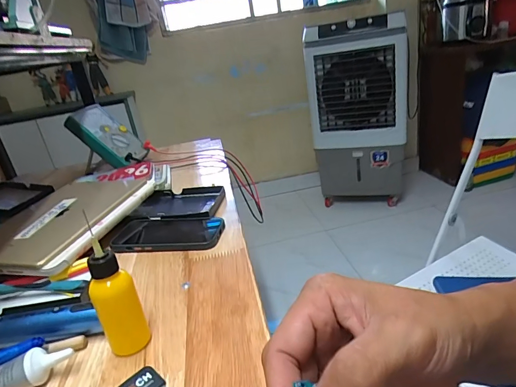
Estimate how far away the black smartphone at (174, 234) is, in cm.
49.9
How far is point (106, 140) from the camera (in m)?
0.812
